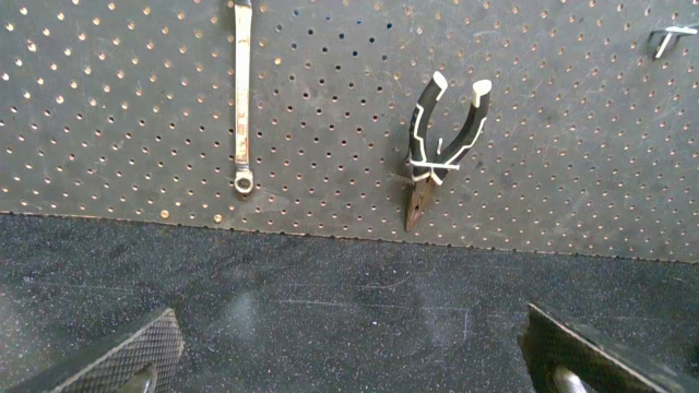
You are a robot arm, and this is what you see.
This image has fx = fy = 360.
**Which way is the wrench at (243,92) from the fingertips, left or right, and how far? Tell me briefly.**
Just about 10.1 cm to the left.

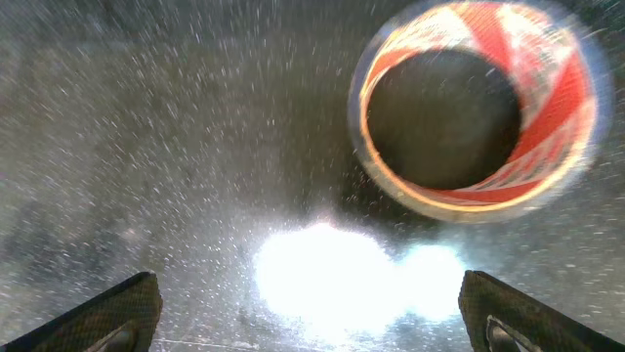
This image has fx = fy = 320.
**Which way is the bright glare at (332,274) from the fingertips, left or right, and how far? Tell me briefly.**
Just about 1.1 cm to the right.

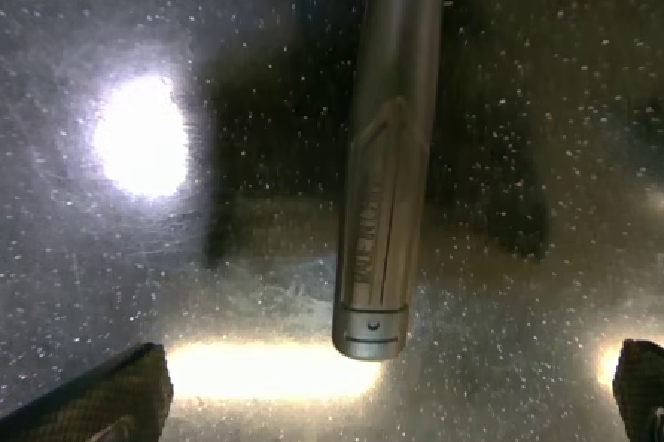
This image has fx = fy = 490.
**Which way is the hammer at (383,152) from the fingertips, left or right, and how far? Tell me briefly.**
Just about 0.2 cm to the left.

